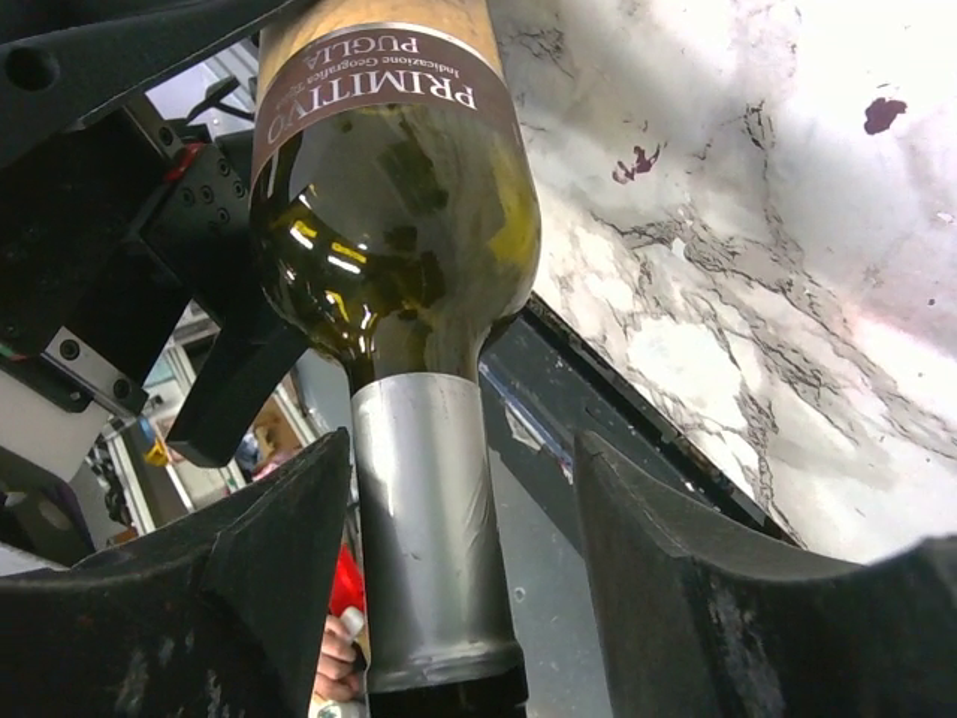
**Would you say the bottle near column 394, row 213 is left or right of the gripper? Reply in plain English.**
Left, judging by the image.

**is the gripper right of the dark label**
Yes.

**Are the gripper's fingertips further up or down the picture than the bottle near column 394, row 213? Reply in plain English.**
The gripper's fingertips are further down in the picture.

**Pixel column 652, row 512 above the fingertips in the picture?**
No.

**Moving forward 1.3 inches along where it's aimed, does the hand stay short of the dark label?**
Yes.

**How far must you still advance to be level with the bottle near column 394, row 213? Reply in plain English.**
Looks like 0.8 inches.

